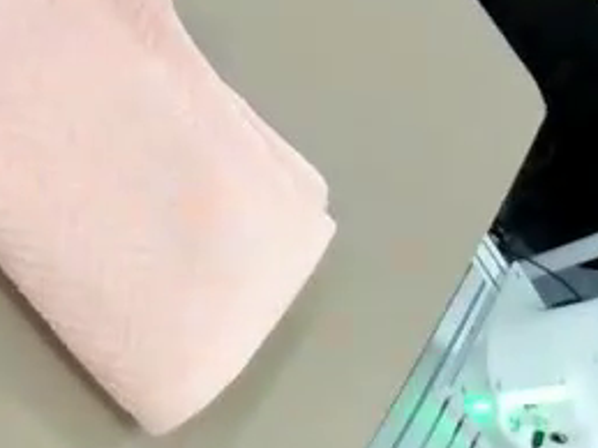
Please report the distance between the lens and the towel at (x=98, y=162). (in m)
0.441 meters
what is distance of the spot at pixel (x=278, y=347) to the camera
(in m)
0.553 meters
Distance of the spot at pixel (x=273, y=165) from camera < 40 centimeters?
no
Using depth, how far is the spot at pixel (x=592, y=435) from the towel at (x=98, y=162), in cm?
69.1 centimeters
